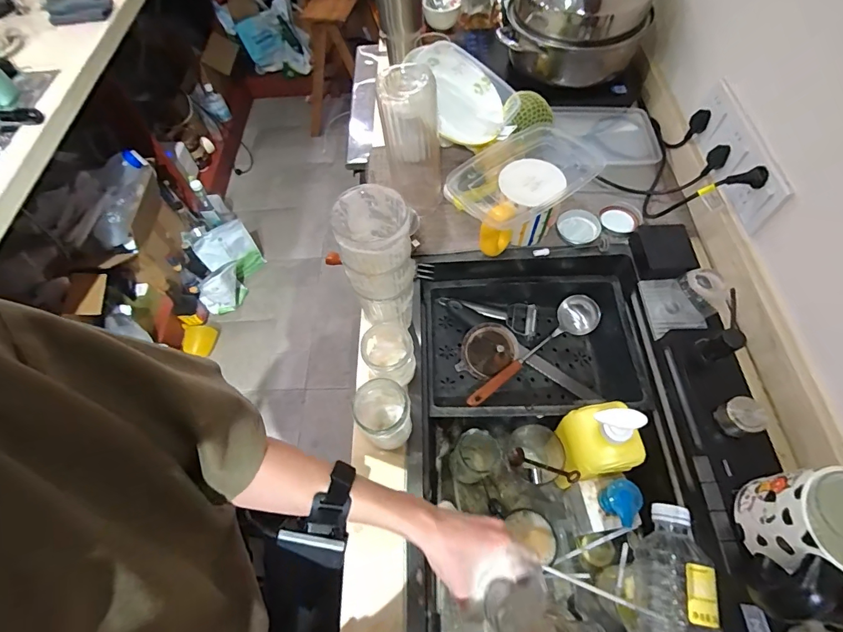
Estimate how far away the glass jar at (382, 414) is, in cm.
52.0
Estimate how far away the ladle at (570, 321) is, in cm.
71.0
